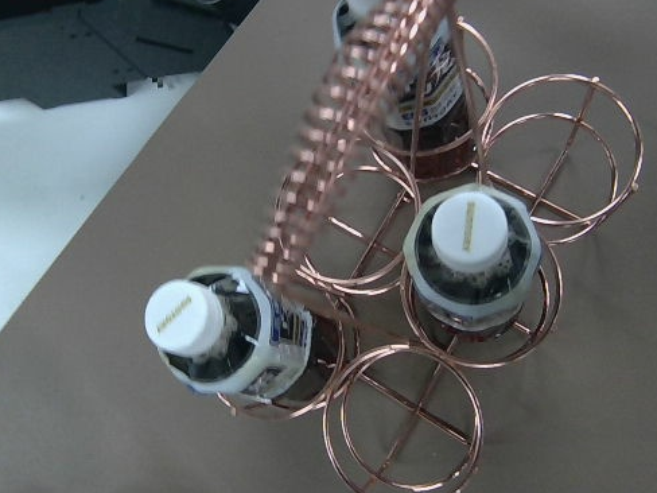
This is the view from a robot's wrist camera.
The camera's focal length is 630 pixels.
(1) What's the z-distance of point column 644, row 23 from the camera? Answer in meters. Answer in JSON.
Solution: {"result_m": 0.461}
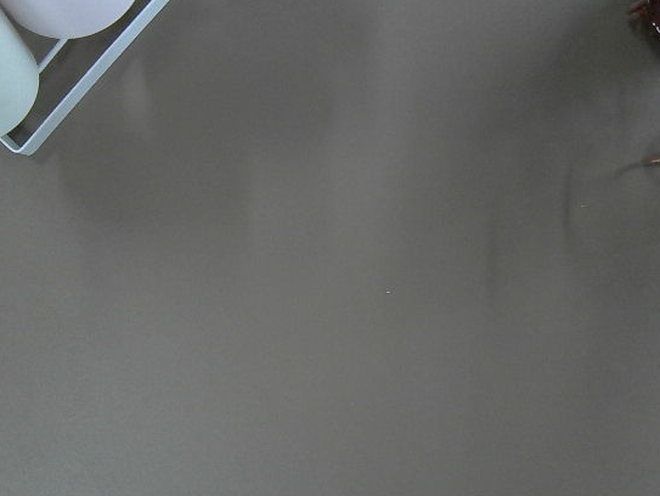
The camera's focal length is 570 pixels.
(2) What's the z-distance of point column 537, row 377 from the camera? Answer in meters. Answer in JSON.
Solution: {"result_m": 0.359}
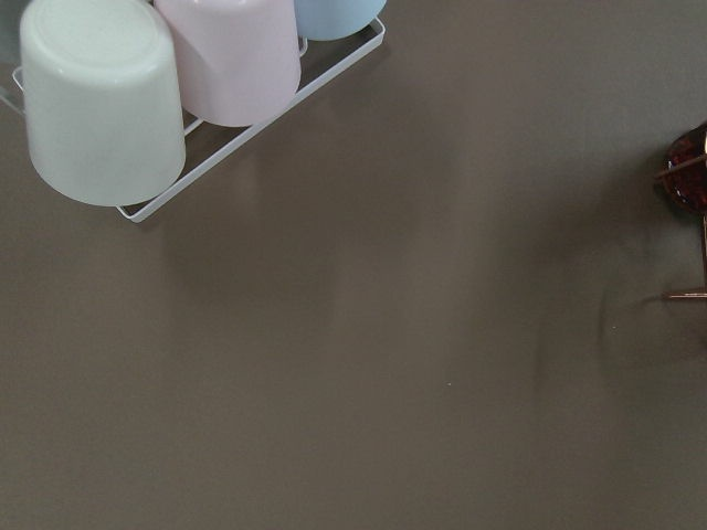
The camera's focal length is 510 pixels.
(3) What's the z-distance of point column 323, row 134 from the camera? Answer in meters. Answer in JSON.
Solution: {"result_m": 0.373}
